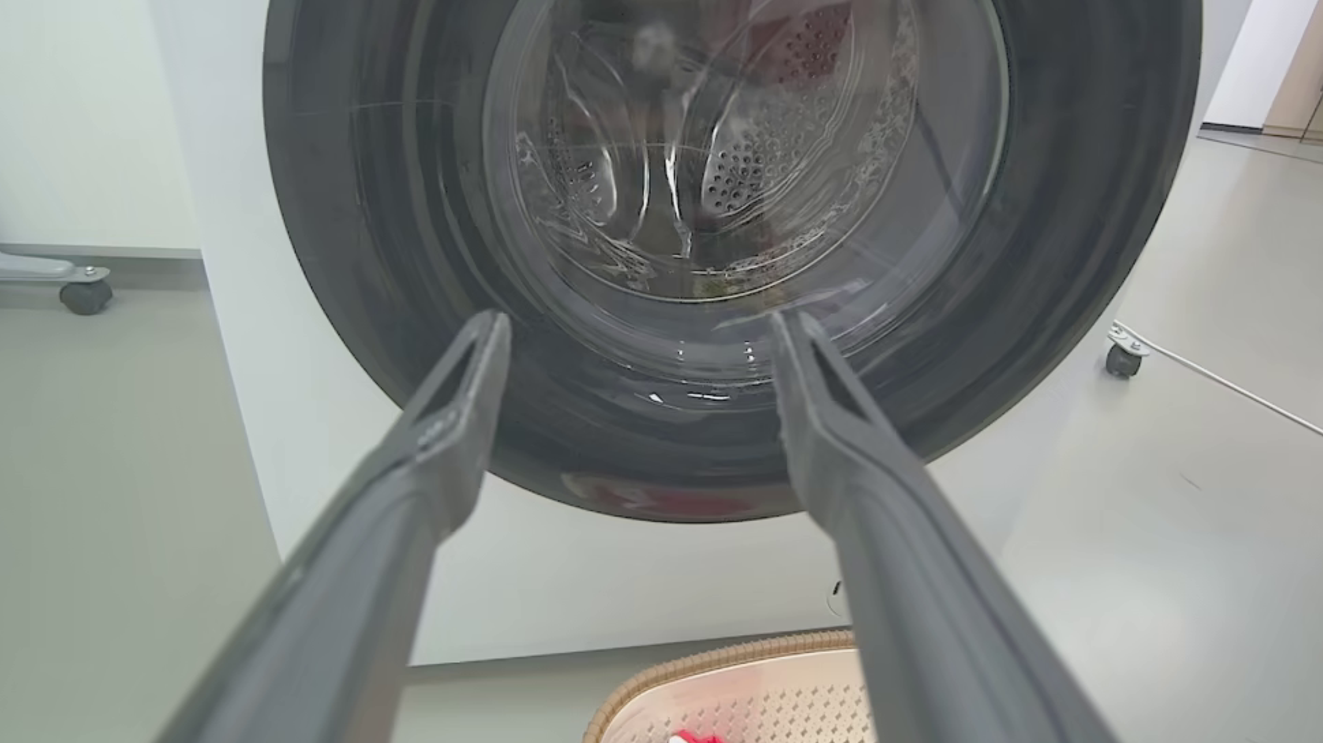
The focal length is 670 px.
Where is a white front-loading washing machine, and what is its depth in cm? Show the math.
Pixel: (655, 64)
Opposite edges: (201, 226), (1150, 226)
Apparent span = 1150 - 201 = 949 px
Physical span ≈ 55.6 cm
Depth = focal length · physical span / apparent span = 670 · 55.6 / 949 = 39.3 cm
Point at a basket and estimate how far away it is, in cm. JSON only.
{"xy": [771, 694], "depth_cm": 50.5}
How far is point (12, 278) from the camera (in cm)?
105.9
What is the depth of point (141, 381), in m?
0.870
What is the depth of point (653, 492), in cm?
45.4
